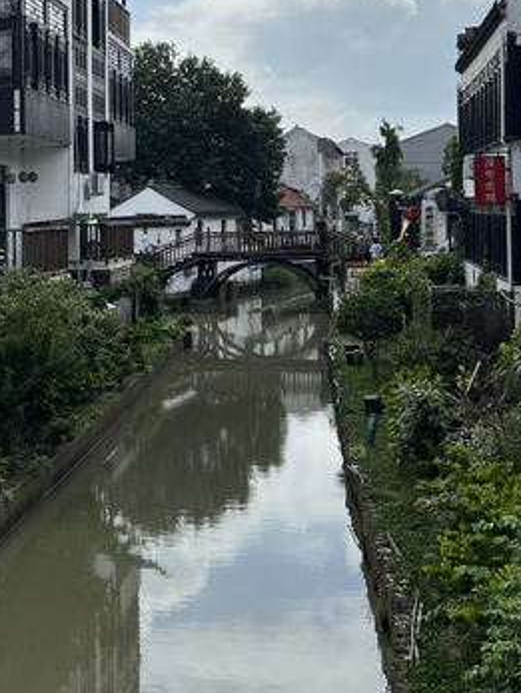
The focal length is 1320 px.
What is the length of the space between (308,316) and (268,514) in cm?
3174

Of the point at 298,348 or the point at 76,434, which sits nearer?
the point at 76,434

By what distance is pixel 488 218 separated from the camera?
33420 mm

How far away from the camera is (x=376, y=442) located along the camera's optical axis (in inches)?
911

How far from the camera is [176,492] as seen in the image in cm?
2326

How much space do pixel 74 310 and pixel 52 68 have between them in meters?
10.4

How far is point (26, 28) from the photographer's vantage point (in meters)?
26.3

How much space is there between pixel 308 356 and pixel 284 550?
74.4ft

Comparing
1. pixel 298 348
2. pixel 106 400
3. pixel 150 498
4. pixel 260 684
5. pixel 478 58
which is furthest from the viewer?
pixel 298 348

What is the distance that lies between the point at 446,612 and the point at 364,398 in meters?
15.4

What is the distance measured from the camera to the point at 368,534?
60.0 feet

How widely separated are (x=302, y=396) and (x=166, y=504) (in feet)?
41.4

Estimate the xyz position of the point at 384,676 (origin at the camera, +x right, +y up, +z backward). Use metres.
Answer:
(1.25, -3.38, -14.14)

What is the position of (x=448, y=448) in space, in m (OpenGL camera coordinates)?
(2.33, -1.25, -17.03)

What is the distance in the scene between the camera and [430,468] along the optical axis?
19.2m

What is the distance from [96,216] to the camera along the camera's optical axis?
3704cm

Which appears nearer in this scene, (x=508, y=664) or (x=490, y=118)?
(x=508, y=664)

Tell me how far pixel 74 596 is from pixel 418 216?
3251 centimetres

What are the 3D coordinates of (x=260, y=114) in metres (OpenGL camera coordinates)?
(0.01, 11.63, -65.75)

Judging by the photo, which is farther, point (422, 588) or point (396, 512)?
point (396, 512)

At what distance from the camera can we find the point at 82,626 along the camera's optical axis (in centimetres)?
1575

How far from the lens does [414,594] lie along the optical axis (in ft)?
46.5

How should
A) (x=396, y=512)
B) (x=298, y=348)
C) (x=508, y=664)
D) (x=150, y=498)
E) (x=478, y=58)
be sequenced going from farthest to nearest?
1. (x=298, y=348)
2. (x=478, y=58)
3. (x=150, y=498)
4. (x=396, y=512)
5. (x=508, y=664)
